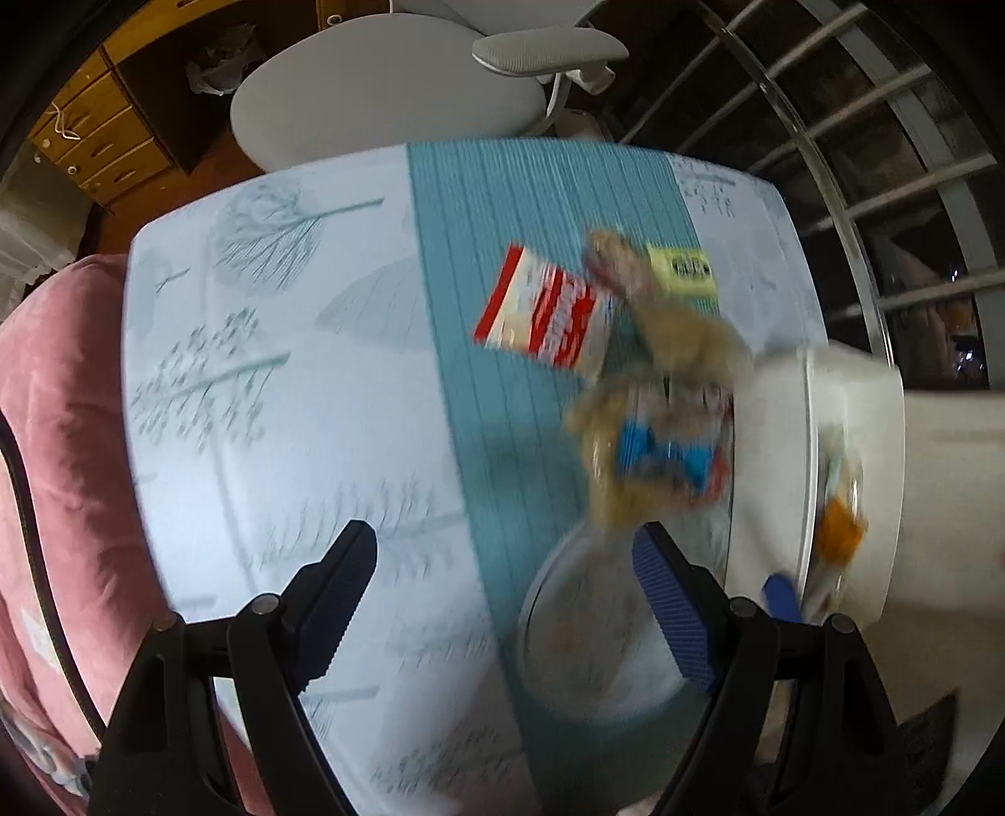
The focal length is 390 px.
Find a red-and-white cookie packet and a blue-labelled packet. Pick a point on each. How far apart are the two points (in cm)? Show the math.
Red-and-white cookie packet: at (543, 314), depth ≈ 24.2 cm
Blue-labelled packet: at (666, 454), depth ≈ 22.3 cm
Offset across the image ≈ 11.6 cm
Depth offset = 24.2 - 22.3 = 1.9 cm
Distance = sqrt(offset across the image^2 + depth offset^2) = sqrt(11.6^2 + 1.9^2) = 11.8 cm
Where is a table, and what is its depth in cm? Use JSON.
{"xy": [263, 389], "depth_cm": 20.5}
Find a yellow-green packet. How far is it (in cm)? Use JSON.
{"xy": [681, 272], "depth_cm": 25.6}
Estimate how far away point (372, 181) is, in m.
0.220
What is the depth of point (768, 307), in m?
0.302
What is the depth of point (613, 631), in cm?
25.4
